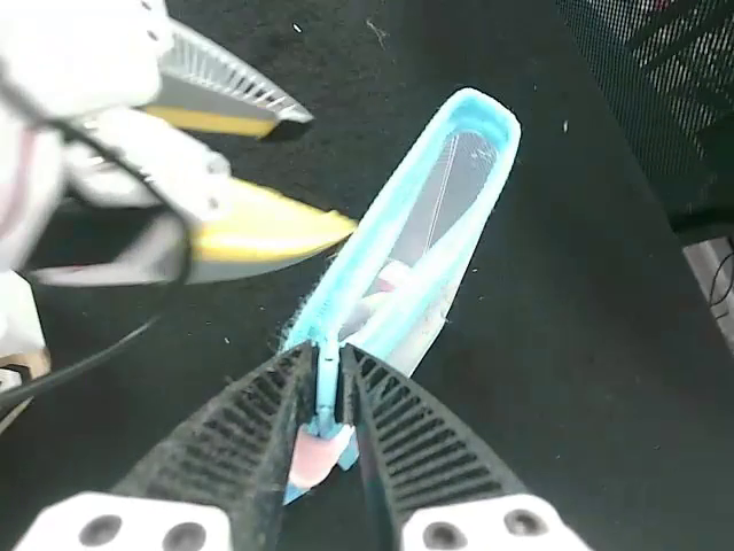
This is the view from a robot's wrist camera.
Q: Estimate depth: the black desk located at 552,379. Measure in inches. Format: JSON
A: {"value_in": 16.0}
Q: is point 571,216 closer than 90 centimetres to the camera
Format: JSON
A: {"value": true}
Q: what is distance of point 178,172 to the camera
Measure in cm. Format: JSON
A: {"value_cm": 12.9}
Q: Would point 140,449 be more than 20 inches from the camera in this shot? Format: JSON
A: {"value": false}
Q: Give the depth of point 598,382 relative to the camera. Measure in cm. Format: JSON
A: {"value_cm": 41.7}
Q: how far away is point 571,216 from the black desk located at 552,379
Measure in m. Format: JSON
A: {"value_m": 0.145}
